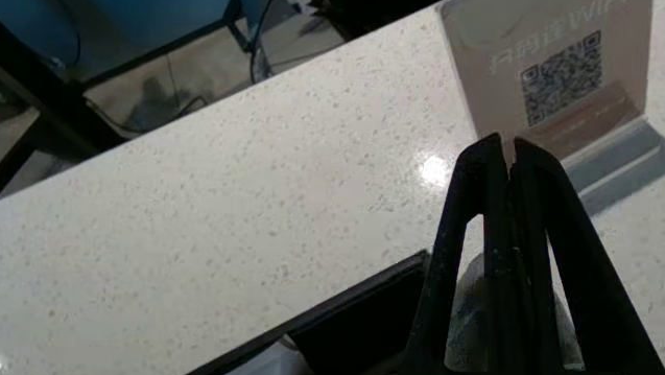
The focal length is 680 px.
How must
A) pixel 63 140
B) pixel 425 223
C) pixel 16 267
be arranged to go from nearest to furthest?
pixel 425 223 → pixel 16 267 → pixel 63 140

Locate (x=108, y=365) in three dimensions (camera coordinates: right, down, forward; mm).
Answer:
(-125, 102, 415)

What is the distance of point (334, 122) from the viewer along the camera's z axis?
44.5cm

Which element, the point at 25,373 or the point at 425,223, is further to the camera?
the point at 25,373

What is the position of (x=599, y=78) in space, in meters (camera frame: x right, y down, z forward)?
(0.133, -0.054, 0.324)

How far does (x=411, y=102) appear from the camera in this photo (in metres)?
0.435

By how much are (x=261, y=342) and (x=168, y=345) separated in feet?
0.472

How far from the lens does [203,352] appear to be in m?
0.398

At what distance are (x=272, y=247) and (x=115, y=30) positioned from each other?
1467mm

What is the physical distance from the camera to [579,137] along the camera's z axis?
0.358 m

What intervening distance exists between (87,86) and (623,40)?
1723 mm

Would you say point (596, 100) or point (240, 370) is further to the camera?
point (596, 100)

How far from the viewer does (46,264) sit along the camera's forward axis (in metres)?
0.468

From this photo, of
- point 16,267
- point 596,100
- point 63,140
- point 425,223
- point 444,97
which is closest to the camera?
point 596,100

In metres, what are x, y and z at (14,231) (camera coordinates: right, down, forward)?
(-0.207, 0.030, 0.493)

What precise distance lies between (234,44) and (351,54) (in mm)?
1369

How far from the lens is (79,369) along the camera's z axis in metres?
0.420

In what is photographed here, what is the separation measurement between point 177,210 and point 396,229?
0.478 feet

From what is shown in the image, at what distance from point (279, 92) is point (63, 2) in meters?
1.322

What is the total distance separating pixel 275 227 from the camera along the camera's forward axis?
422 mm

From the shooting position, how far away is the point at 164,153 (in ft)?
1.585

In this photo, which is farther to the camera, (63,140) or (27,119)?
(27,119)

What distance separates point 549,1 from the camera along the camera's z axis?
10.70 inches
